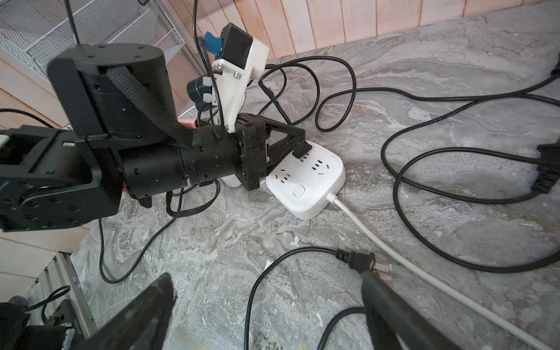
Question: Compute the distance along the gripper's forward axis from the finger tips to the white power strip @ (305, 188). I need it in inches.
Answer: about 6.7 in

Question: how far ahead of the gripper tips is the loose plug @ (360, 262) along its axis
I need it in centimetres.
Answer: about 8.1 cm

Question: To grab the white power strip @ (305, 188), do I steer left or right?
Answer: right

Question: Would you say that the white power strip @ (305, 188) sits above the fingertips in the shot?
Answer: yes

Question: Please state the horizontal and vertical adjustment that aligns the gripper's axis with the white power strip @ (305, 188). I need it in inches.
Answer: right 1.9 in, then down 2.0 in

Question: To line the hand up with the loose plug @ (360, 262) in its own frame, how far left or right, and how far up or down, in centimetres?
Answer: right 9.4 cm, then down 8.1 cm

